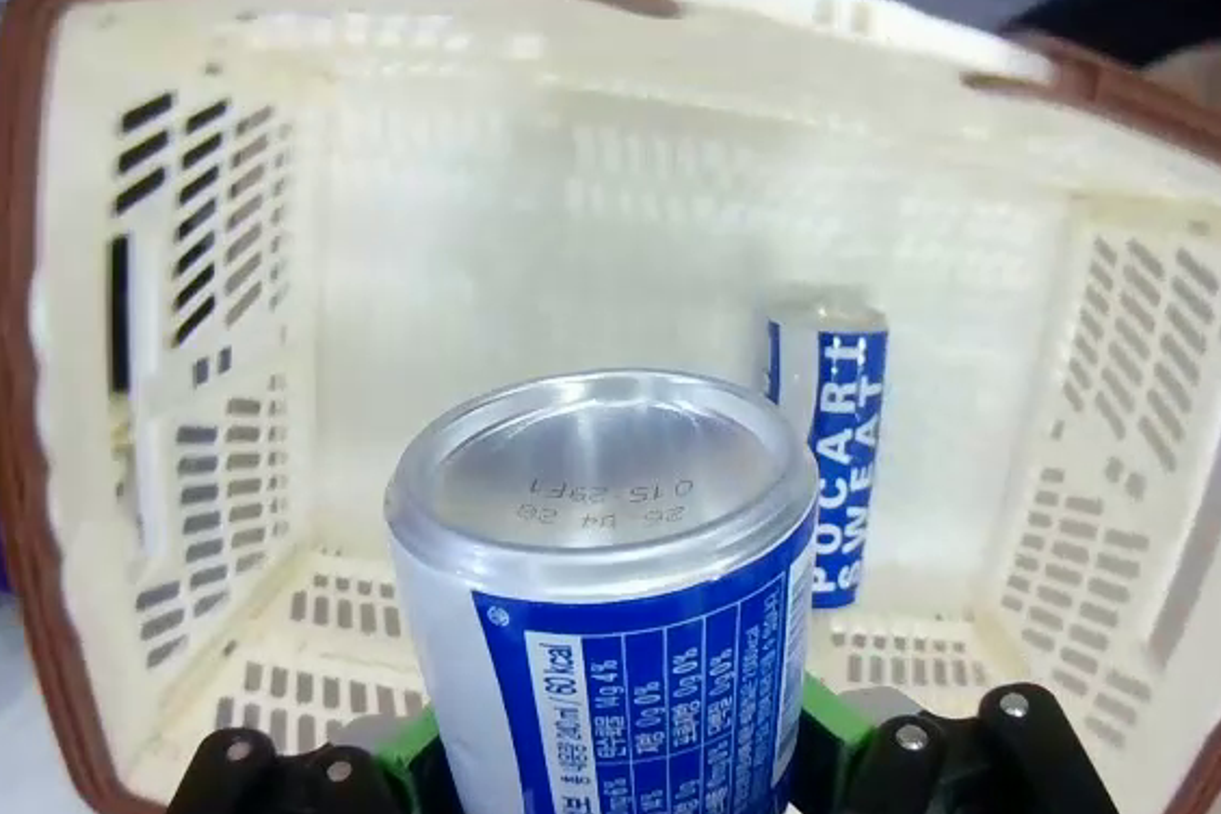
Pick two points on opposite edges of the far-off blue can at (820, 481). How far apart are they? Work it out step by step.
Physical span ≈ 14.3 cm
Endpoints: (815, 607), (828, 289)
Span in the image = √((828 - 815)² + (607 - 289)²) = 318 px
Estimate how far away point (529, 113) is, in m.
0.32
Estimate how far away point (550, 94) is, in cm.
32.0
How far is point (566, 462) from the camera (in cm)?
9.7
